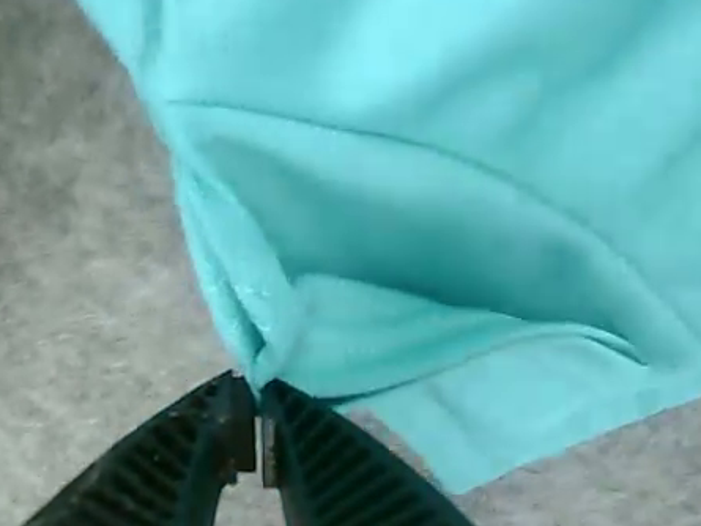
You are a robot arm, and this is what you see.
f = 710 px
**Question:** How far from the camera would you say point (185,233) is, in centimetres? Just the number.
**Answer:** 16.5

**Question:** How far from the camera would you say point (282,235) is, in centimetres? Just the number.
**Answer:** 15.5

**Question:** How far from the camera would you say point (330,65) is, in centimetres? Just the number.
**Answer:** 13.3

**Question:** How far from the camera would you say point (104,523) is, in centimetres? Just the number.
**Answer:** 9.1

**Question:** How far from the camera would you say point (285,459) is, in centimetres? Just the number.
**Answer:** 11.4

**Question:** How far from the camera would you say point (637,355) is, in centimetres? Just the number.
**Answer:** 17.5

